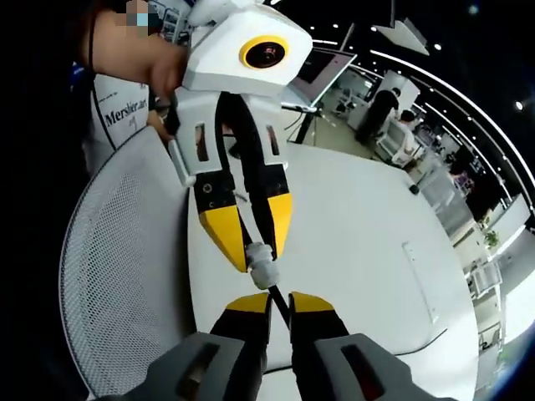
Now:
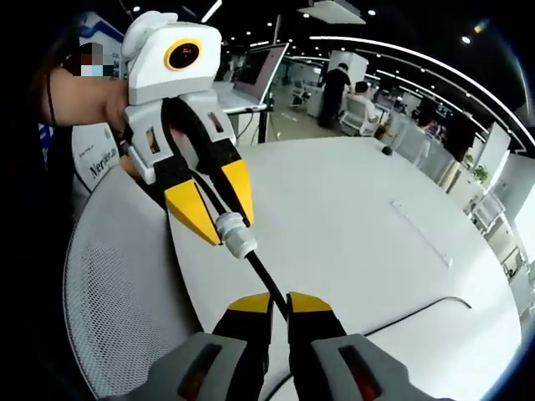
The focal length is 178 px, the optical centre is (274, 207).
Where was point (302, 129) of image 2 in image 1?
[337, 137]
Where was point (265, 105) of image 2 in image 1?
[315, 109]
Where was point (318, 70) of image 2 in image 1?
[369, 84]
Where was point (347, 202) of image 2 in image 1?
[364, 233]
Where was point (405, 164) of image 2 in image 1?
[426, 207]
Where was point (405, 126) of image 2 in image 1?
[437, 169]
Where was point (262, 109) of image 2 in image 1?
[312, 111]
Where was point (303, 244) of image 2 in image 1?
[313, 263]
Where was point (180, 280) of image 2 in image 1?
[185, 264]
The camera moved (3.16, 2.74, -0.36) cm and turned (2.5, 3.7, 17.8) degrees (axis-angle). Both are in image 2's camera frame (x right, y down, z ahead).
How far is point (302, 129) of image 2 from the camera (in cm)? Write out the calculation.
Same point in image 1: (337, 137)
Lens distortion: too large to triangulate
Depth by eye ≈ 288.9 cm
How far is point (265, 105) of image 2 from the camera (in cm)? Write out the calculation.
Same point in image 1: (315, 109)
Lens distortion: too large to triangulate
Depth by eye ≈ 51.9 cm
